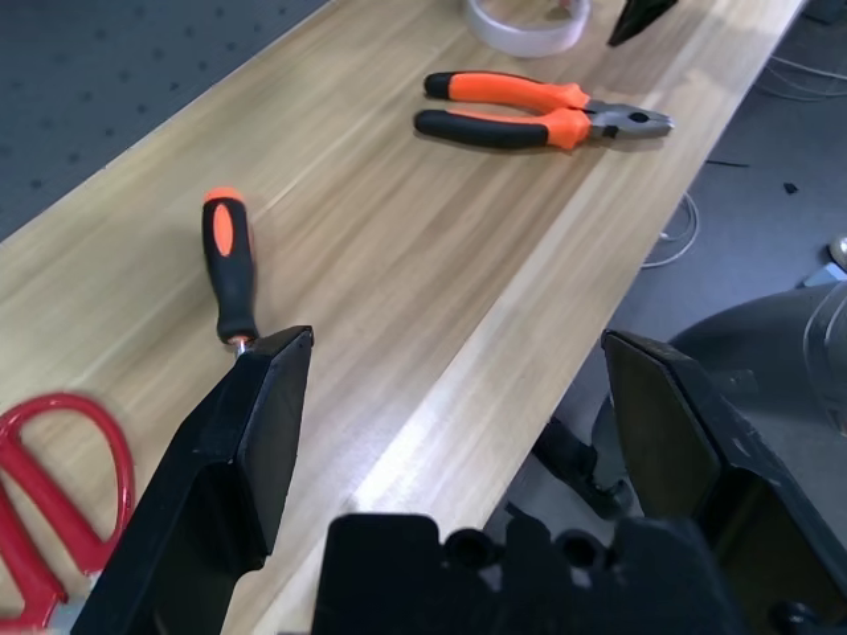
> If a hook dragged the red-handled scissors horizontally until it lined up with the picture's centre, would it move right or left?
right
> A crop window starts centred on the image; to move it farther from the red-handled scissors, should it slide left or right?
right
